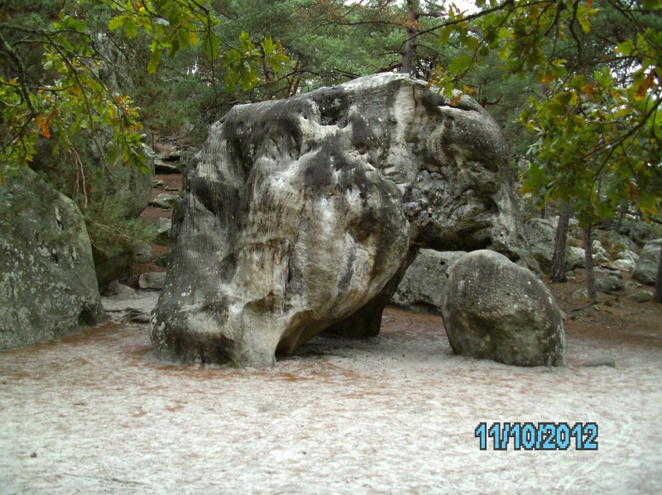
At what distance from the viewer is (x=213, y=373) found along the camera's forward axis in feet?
21.3

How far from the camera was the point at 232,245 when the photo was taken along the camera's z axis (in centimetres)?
727

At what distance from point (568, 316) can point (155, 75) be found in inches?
386

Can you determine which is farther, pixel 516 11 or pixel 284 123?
pixel 284 123

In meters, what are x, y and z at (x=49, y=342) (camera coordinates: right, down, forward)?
(-3.73, 1.26, 8.04)

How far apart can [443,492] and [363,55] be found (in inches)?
639

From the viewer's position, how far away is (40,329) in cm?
811

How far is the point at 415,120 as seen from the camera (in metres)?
8.53

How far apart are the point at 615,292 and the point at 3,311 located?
1391 centimetres

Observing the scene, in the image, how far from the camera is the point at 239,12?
15.2m

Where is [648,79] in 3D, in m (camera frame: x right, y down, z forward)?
(1.74, -0.92, 3.33)

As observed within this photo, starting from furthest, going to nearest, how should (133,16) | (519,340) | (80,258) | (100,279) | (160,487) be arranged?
(100,279)
(80,258)
(519,340)
(133,16)
(160,487)

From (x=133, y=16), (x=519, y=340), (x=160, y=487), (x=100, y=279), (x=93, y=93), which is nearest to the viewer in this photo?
(x=160, y=487)

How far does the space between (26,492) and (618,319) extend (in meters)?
12.1

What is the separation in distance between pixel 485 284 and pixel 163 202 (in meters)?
14.1

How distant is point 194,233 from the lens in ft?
25.3

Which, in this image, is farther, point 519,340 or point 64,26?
point 519,340

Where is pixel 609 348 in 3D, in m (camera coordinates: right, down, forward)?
(4.15, 1.51, 9.05)

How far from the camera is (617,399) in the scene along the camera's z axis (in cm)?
558

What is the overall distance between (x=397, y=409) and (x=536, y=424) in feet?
3.73

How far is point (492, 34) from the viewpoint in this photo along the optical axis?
3.36 metres

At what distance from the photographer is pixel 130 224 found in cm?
957

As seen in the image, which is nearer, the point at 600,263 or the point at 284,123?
the point at 284,123
